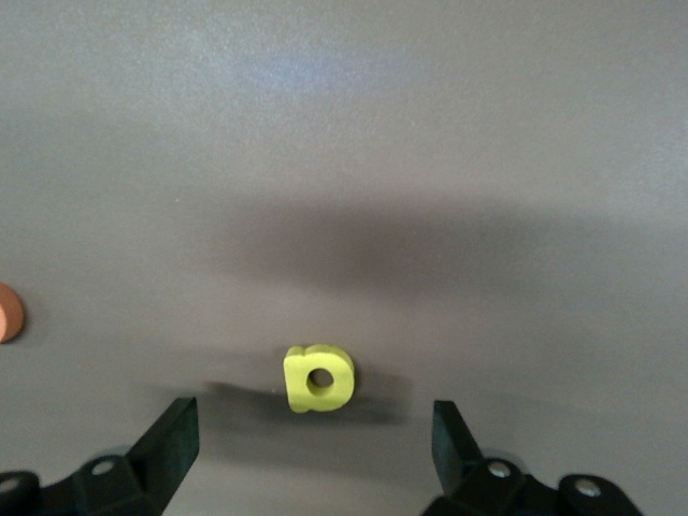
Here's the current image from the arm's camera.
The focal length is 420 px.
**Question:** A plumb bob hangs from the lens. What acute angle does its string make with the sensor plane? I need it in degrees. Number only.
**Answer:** 76

